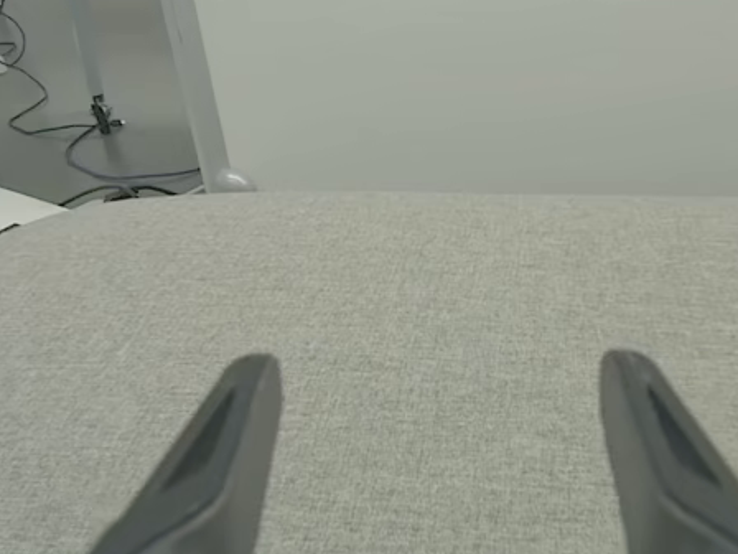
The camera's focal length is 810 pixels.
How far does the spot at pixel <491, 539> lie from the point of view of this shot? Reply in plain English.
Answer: 19.6 cm, roughly.
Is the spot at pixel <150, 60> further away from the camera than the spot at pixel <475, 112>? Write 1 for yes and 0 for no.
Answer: 1
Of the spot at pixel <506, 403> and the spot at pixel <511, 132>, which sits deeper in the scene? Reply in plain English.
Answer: It would be the spot at pixel <511, 132>.
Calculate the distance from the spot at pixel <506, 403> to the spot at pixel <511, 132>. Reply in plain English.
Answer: I'd say 37.4 cm.
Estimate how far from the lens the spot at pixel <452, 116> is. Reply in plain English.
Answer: Depth: 58.3 cm.
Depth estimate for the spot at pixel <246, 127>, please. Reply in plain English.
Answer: Its depth is about 63.5 cm.
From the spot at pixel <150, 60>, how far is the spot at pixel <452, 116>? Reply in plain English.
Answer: Roughly 120.4 cm.
